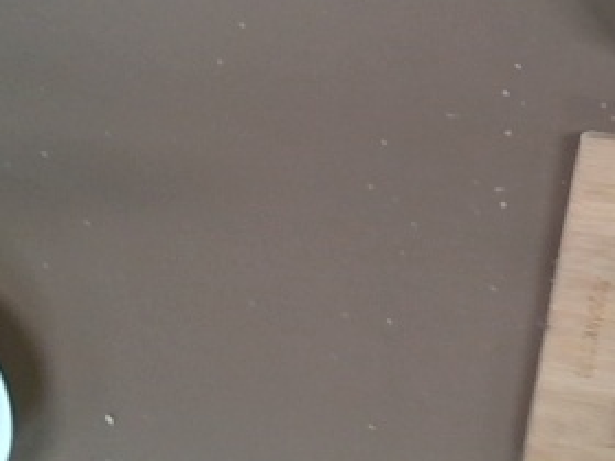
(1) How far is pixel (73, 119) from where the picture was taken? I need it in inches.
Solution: 21.7
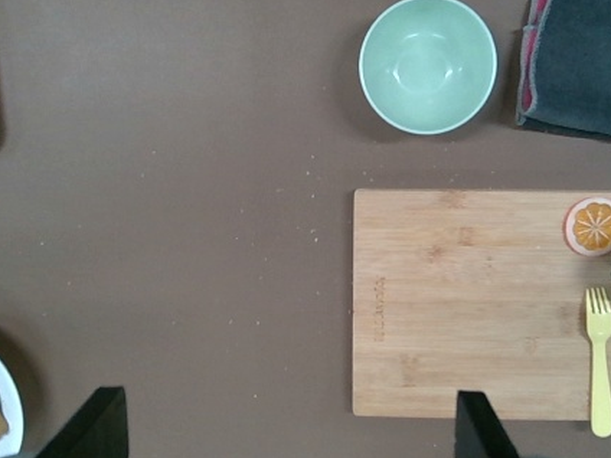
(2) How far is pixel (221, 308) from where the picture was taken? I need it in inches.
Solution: 23.5
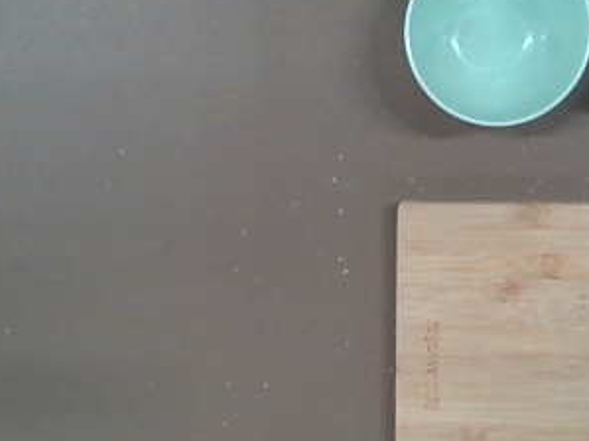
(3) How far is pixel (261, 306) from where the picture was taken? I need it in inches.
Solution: 22.9
